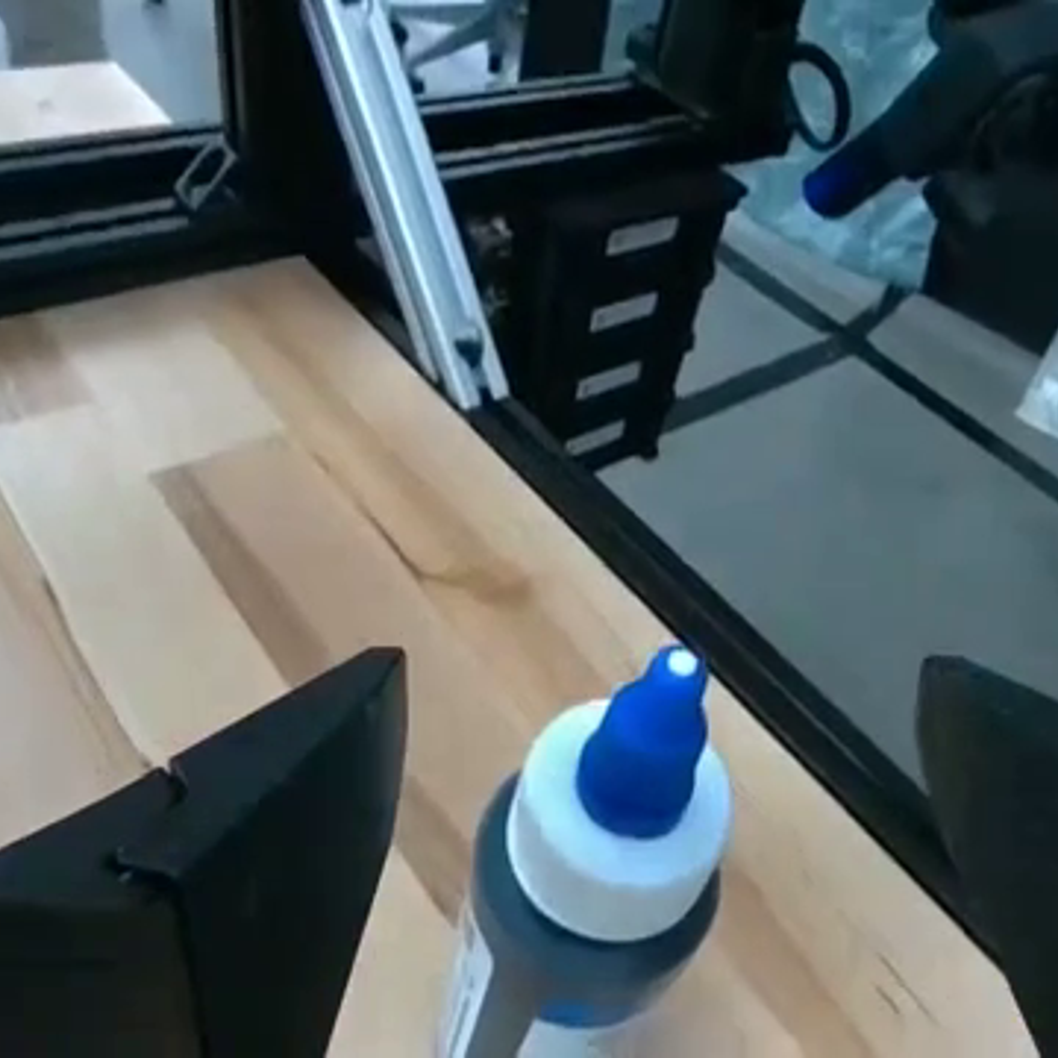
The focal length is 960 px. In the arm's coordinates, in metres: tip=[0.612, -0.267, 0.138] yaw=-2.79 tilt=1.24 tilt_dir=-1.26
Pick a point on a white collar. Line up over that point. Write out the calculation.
White collar: pixel (612, 880)
Going straight down, the gripper lands at: (682, 703)
Error right in the image ≈ -0.005 m
Error up in the image ≈ -0.011 m
Image right, in the arm's axes = (cos(yaw), sin(yaw)) = (cos(-2.79), sin(-2.79)) = (-0.939, -0.344)
Image up, in the arm's axes = (-sin(yaw), cos(yaw)) = (0.344, -0.939)
Move = error right × image right + error up × image up = -0.005 × (-0.939, -0.344) + (-0.011) × (0.344, -0.939) = (0.001, 0.012) m
New position = tip + move = (0.612, -0.267) + (0.001, 0.012) = (0.613, -0.255) m
Length of the move = √(0.001² + 0.012²) = 0.012 m
Lined up before moving (within 0.02 m)? 0.012 < 0.02, so yes
